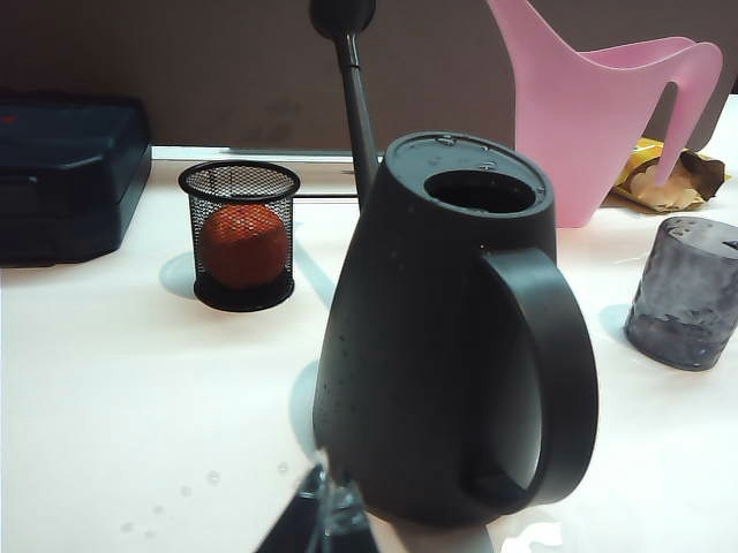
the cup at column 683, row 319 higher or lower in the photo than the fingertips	higher
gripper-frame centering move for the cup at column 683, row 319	right 23cm / down 14cm
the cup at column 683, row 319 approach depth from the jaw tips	27cm
